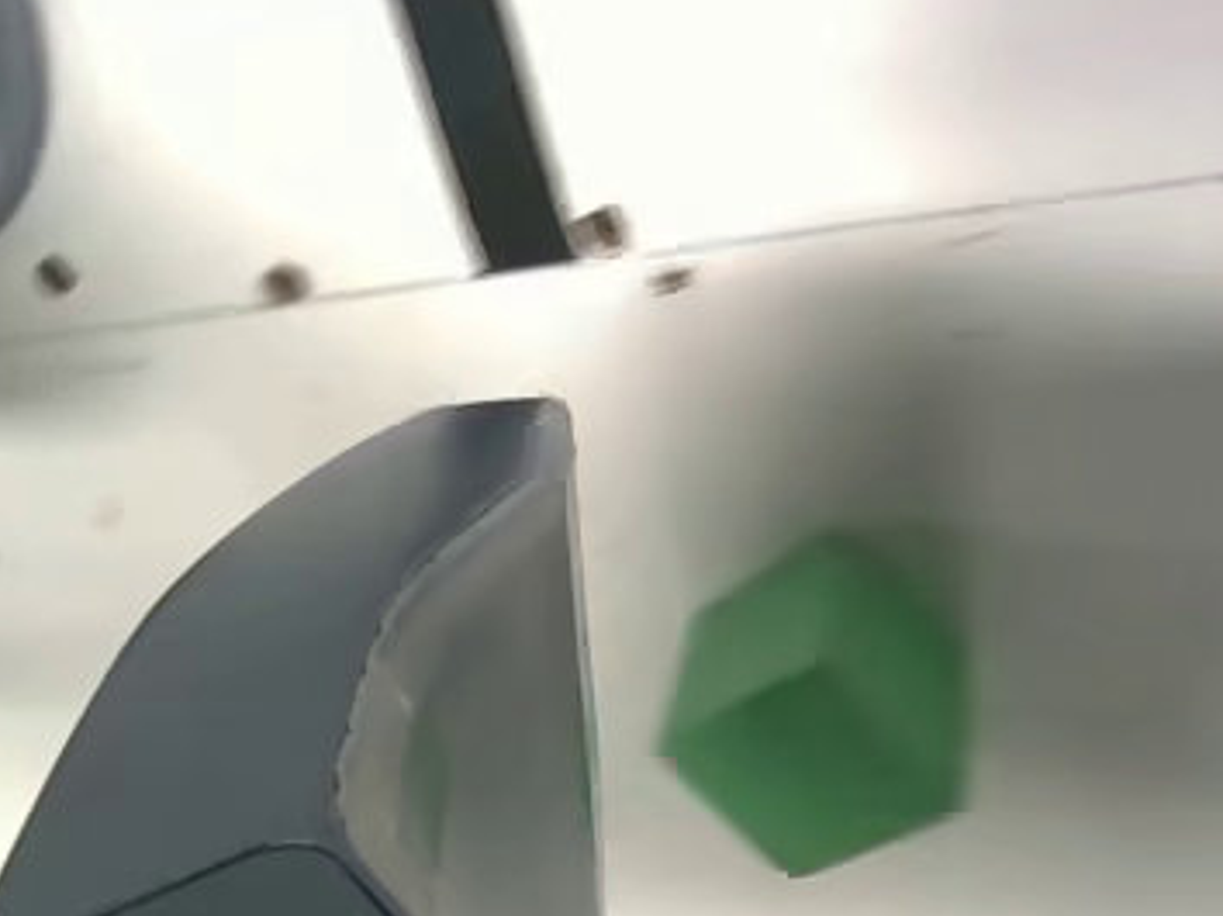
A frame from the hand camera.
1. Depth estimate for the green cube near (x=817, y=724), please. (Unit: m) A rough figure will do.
0.23 m
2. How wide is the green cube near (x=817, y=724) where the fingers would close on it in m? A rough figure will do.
0.06 m
